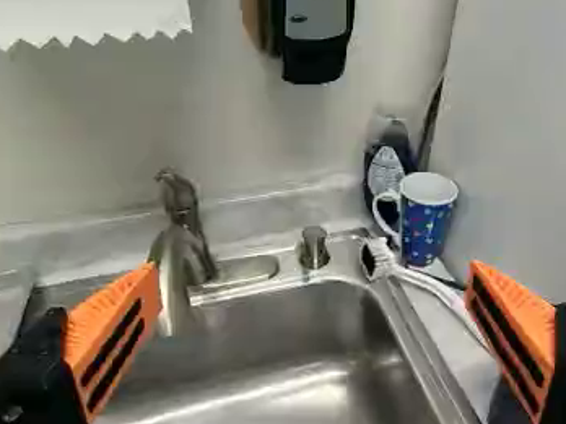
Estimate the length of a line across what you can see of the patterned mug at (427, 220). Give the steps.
Actual size ≈ 12.0 cm
Endpoints: (401, 181), (443, 243)
Size in the image = sqrt((443 - 401)^2 + (243 - 181)^2) = 75 px
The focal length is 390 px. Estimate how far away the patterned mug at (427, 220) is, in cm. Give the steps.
Distance from the camera = focal length * actual size / size in the image = 390 * 12.0 / 75 = 62.4 cm
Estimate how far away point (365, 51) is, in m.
0.609
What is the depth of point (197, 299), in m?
0.605
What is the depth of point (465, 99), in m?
0.558
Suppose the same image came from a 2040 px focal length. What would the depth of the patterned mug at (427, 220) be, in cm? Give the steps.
Distance from the camera = focal length * actual size / size in the image = 2040 * 12.0 / 75 = 326.4 cm
